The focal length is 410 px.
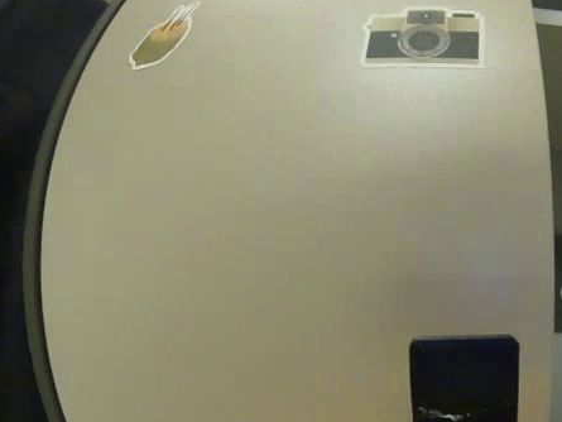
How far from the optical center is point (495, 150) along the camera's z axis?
0.419 ft

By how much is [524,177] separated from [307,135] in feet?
0.272

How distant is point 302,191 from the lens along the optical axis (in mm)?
151

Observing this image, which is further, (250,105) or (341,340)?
(250,105)

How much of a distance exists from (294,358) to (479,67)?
0.473 ft

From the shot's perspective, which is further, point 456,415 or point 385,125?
point 385,125

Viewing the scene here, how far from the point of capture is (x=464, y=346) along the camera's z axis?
0.293 feet

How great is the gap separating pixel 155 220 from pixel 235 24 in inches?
4.42

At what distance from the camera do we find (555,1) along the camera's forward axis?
0.307 metres

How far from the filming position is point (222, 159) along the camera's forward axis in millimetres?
168

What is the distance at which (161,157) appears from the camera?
18.2cm

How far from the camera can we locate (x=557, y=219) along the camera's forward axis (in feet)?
1.196

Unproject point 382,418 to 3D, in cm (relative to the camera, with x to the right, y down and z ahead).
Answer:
(3.1, 8.3, 12.3)

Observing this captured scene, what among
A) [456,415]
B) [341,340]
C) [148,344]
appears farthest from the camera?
[148,344]

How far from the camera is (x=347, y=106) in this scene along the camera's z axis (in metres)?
0.153

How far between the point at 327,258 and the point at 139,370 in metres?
0.108

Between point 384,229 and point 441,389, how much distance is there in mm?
66

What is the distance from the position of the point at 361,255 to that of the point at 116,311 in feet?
0.394

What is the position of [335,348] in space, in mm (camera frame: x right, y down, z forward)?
(17, 54, 134)

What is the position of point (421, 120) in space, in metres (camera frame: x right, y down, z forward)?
(0.049, -0.039, 0.141)

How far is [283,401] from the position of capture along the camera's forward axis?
0.138m

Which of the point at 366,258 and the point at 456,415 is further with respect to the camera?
the point at 366,258

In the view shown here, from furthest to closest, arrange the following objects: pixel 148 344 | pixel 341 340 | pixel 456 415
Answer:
pixel 148 344 → pixel 341 340 → pixel 456 415
